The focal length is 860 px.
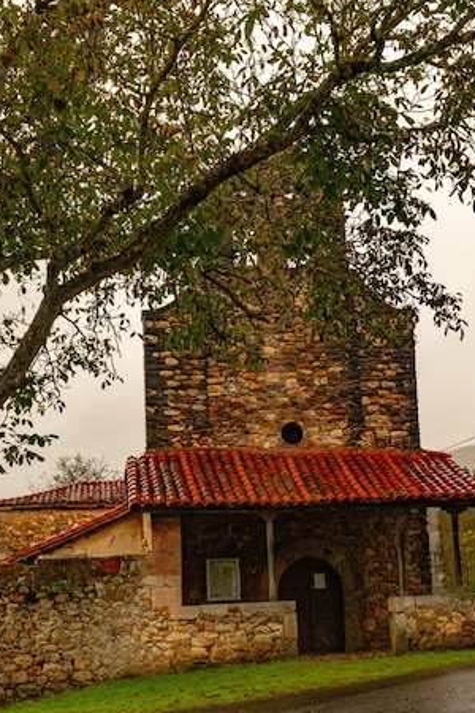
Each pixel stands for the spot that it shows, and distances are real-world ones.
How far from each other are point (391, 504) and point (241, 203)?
872 centimetres

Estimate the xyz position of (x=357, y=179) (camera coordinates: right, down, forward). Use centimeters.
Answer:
(108, -160, 789)

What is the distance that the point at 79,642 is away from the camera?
14709 mm

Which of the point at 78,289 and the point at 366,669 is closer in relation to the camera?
the point at 78,289

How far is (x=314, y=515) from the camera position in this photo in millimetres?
17841

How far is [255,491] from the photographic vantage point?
16.2 meters

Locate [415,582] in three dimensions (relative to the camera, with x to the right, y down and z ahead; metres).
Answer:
(3.79, 4.80, 18.00)

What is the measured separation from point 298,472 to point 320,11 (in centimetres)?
1096

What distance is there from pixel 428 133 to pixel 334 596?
1189 cm

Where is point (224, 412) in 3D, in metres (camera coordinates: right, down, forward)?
(-0.29, 1.21, 18.45)

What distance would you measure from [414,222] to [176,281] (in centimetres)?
258

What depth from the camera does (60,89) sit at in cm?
754

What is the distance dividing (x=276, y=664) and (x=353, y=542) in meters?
4.05

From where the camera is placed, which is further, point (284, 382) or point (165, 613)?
point (284, 382)

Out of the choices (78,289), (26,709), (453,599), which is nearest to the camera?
(78,289)

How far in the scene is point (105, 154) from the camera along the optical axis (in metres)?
8.63

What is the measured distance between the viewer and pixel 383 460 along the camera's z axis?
18.2 m

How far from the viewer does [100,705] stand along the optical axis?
12.5 meters

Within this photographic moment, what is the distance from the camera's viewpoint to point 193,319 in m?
9.76

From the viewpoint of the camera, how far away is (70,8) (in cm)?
755

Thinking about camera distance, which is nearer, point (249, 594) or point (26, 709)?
point (26, 709)

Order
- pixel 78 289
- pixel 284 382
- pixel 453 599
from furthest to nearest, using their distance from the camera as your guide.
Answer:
pixel 284 382
pixel 453 599
pixel 78 289

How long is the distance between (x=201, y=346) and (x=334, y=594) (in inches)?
380
